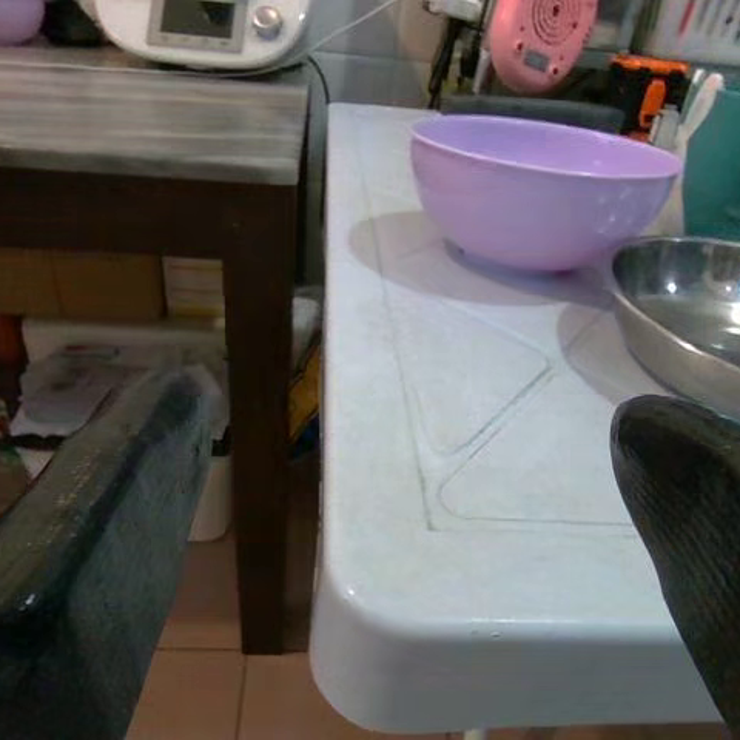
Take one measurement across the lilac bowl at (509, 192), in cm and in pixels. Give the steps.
Real size: about 12.0 cm
Edges: (414, 177), (657, 216)
Size in pixels = sqrt((657 - 414)^2 + (216 - 177)^2) = 246 px
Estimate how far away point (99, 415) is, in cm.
8.1
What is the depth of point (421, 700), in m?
0.15
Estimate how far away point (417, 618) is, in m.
0.15
